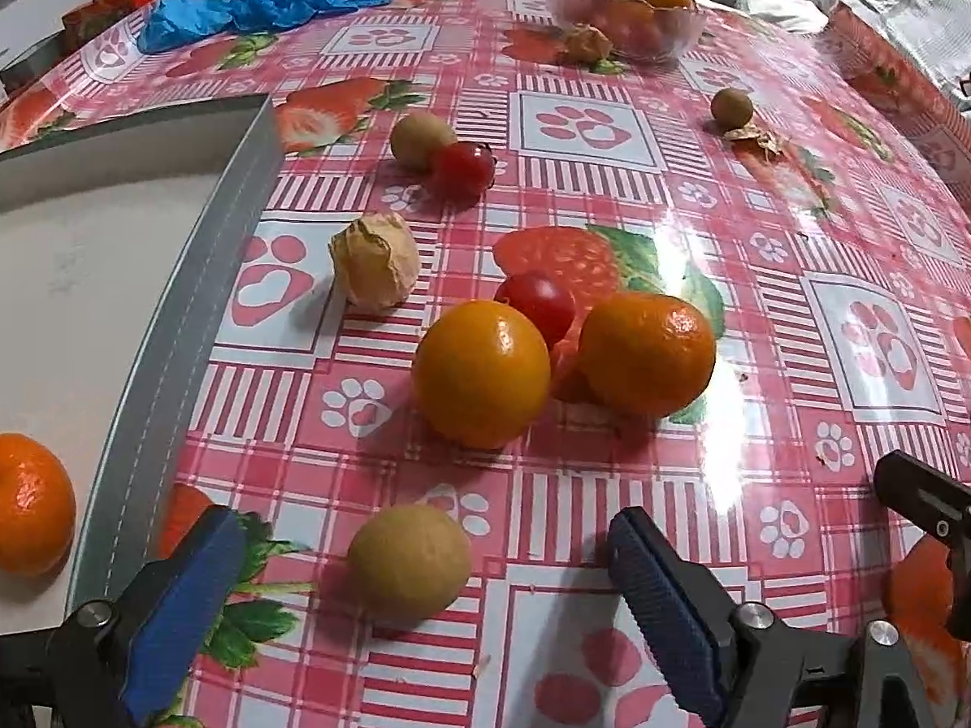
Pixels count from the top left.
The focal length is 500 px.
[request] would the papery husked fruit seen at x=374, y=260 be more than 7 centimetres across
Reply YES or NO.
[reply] NO
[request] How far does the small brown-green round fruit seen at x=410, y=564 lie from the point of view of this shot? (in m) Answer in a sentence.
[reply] Seen from the camera, the small brown-green round fruit seen at x=410, y=564 lies at a depth of 0.096 metres.
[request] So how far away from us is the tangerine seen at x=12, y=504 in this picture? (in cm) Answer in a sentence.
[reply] The estimated depth of the tangerine seen at x=12, y=504 from the camera is 8.9 centimetres.
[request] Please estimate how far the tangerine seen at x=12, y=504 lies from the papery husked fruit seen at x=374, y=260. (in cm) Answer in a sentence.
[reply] As the crow flies, the tangerine seen at x=12, y=504 to the papery husked fruit seen at x=374, y=260 is 11.9 centimetres.
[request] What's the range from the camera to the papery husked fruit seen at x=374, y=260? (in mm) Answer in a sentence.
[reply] From where the picture was taken, the papery husked fruit seen at x=374, y=260 is about 140 millimetres away.
